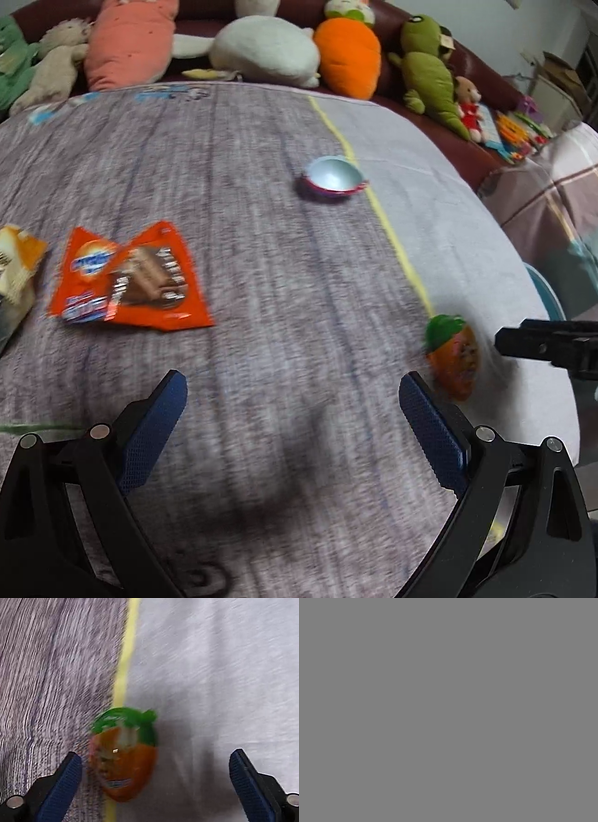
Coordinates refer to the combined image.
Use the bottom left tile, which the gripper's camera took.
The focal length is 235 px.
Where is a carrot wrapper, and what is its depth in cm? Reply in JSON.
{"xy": [122, 752], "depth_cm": 15.3}
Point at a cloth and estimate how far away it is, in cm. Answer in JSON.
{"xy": [254, 619], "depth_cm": 18.1}
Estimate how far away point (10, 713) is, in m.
0.211
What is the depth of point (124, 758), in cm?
15.3
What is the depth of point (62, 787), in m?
0.088
